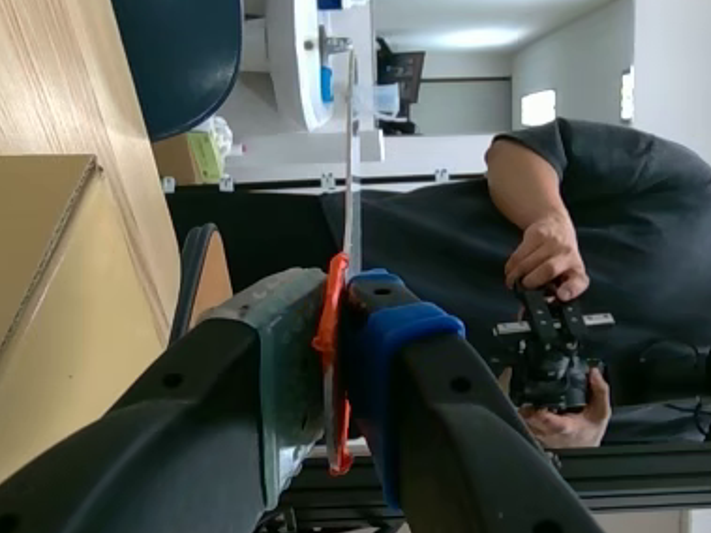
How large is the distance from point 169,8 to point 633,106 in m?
2.384

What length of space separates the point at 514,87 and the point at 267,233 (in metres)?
2.370

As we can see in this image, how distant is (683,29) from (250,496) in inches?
112.45

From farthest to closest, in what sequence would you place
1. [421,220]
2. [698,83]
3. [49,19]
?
[698,83] → [421,220] → [49,19]

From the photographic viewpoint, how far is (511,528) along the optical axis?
0.216 feet

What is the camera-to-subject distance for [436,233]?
1.011 meters

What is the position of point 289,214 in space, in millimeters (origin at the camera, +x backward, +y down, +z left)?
(-1008, -69, 88)

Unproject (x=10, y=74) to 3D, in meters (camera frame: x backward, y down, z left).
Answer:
(-0.361, -0.091, 0.164)

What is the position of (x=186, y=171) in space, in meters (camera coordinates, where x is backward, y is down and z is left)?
(-2.174, -0.274, 0.486)

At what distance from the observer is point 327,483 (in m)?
0.890

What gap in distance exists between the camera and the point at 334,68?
2668 millimetres

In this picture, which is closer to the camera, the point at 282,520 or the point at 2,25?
the point at 2,25

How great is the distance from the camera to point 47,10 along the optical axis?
40.2 cm

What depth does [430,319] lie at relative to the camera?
106mm

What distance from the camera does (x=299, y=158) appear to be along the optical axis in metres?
2.608

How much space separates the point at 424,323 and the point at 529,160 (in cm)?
97.1

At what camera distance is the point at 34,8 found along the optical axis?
38.7cm

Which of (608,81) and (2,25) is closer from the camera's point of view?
(2,25)

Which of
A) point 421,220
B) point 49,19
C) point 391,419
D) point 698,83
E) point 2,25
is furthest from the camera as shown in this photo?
point 698,83

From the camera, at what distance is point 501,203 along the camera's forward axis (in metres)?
1.032

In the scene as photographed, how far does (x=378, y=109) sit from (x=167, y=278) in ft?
7.176

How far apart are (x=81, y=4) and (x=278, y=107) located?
2.021 m

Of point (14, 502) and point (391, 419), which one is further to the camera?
point (391, 419)
